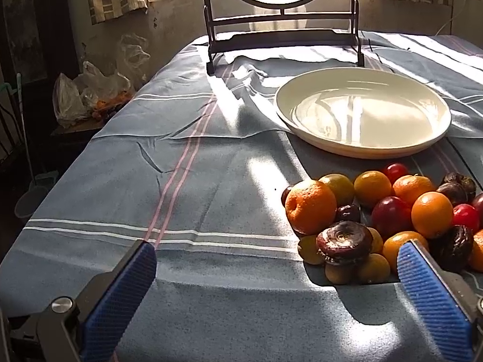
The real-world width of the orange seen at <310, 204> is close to 1.7 in.
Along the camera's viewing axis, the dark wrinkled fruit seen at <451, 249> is 7.5 in out.
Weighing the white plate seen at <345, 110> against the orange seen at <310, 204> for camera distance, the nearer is the orange.
